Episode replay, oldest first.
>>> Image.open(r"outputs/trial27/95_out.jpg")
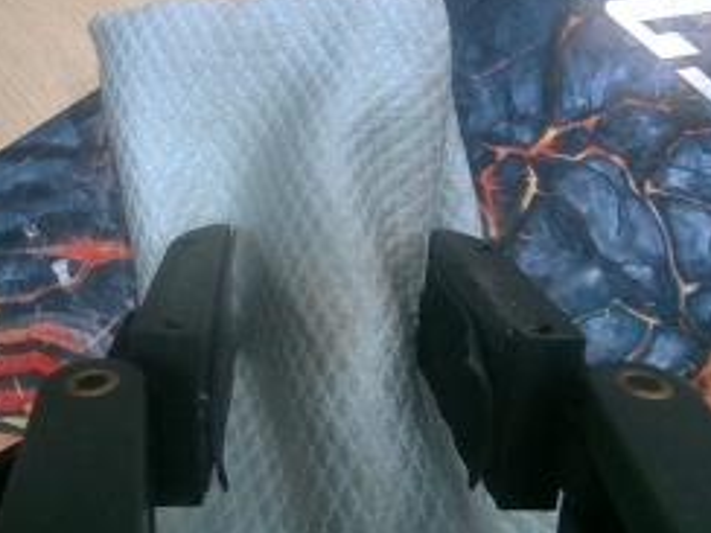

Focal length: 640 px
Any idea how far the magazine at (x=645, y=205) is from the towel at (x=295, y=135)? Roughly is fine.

80 millimetres

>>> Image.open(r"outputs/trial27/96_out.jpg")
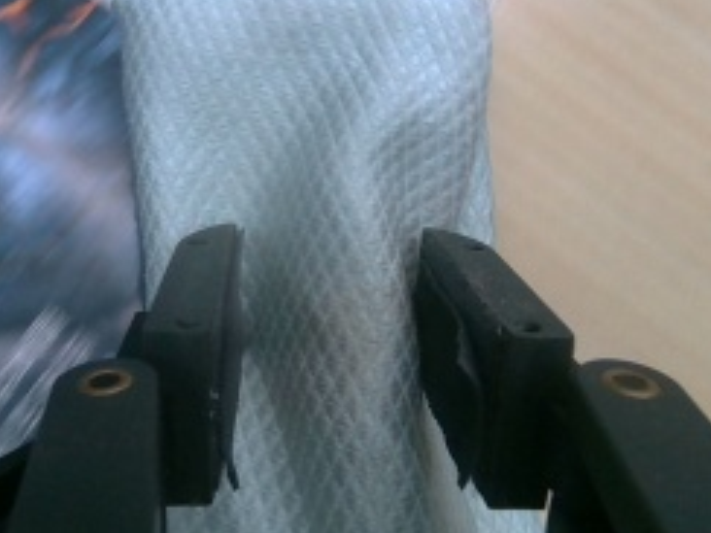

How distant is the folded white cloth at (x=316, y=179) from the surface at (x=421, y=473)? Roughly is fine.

42 millimetres

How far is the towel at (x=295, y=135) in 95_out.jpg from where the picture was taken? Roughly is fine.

95 millimetres

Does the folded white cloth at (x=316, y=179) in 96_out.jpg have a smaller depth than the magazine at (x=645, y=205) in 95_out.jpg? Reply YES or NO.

YES

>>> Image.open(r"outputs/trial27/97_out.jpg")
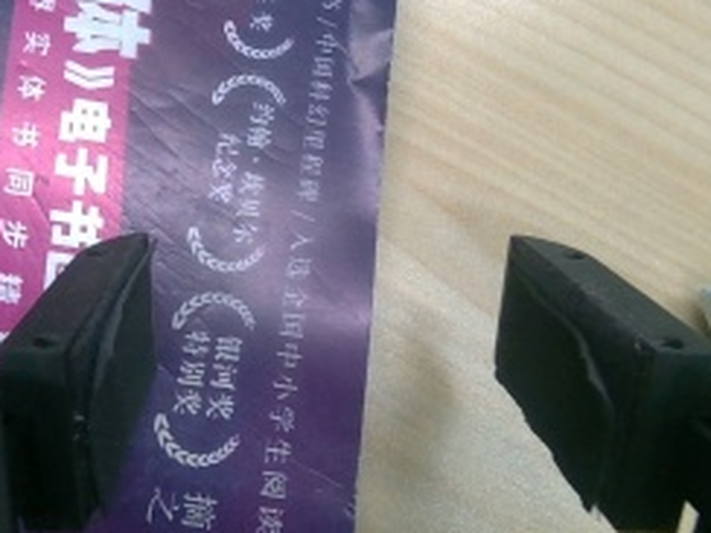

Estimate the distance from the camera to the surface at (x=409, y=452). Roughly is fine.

120 millimetres

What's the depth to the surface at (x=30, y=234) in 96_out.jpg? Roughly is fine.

106 millimetres

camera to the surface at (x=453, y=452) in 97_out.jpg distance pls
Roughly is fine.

122 millimetres

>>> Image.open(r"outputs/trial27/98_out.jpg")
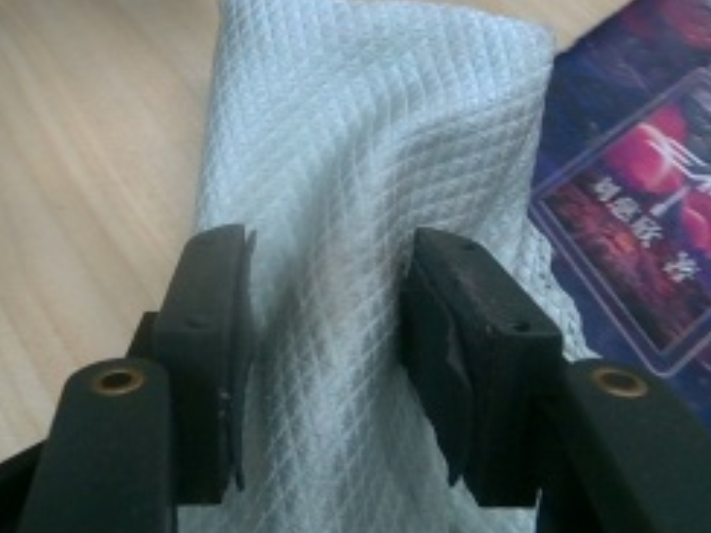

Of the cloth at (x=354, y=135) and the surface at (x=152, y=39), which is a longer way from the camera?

the surface at (x=152, y=39)

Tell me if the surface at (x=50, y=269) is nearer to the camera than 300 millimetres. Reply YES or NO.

YES

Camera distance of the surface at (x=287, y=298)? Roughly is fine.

93 millimetres

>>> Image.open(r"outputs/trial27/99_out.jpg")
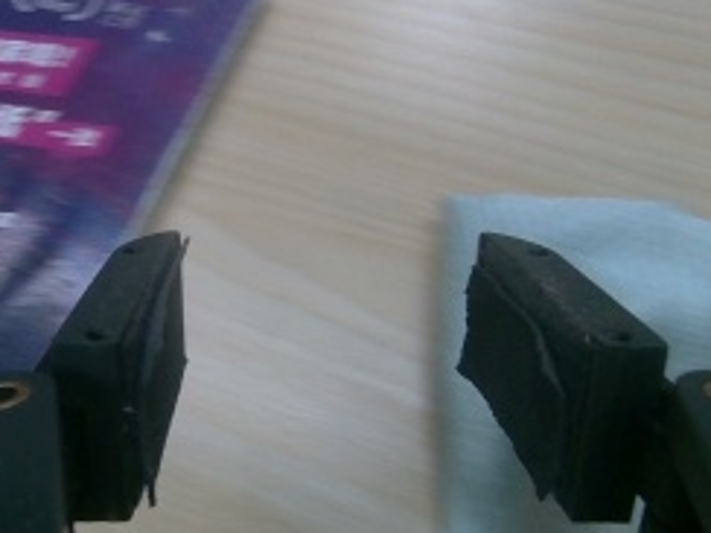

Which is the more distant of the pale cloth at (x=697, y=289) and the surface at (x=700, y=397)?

the pale cloth at (x=697, y=289)

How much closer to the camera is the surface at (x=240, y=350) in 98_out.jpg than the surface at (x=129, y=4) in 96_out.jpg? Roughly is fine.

37 millimetres

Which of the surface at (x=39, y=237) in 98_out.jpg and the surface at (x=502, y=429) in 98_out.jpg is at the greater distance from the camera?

the surface at (x=39, y=237) in 98_out.jpg

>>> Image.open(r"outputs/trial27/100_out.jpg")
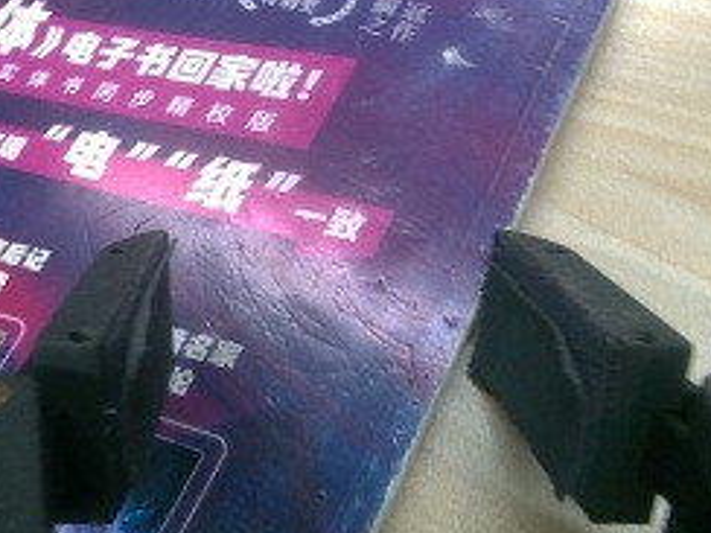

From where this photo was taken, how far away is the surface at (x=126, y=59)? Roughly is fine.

149 millimetres

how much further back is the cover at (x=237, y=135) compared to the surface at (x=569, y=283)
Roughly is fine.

57 millimetres

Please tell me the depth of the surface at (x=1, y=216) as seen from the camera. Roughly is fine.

125 millimetres

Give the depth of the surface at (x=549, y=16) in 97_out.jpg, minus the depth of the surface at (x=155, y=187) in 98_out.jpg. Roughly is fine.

24 millimetres

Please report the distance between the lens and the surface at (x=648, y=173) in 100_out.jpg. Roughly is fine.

125 millimetres

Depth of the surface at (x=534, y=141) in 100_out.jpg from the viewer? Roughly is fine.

129 millimetres

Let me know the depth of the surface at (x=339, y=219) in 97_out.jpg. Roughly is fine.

127 millimetres

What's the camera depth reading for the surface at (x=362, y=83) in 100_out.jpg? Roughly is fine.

140 millimetres

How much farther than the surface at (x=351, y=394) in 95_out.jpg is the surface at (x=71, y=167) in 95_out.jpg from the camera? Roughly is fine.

32 millimetres

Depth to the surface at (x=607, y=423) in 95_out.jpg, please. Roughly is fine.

65 millimetres

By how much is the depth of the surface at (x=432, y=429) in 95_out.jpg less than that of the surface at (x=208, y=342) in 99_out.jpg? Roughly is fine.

63 millimetres

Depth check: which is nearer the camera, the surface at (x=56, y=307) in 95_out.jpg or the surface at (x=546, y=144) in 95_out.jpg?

the surface at (x=56, y=307) in 95_out.jpg

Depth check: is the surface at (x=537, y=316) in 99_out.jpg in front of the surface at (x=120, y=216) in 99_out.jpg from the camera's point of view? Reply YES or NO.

YES

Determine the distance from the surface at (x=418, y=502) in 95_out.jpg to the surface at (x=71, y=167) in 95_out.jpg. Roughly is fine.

87 millimetres

